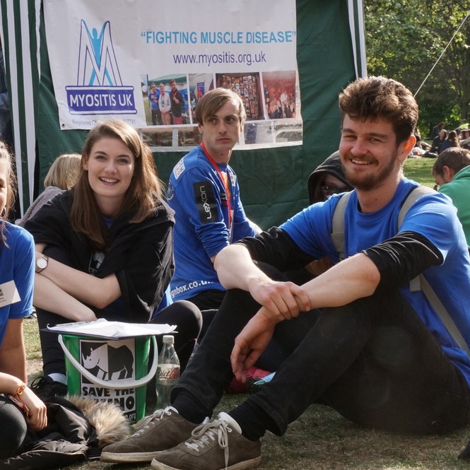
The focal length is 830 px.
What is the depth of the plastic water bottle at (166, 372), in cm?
350.6
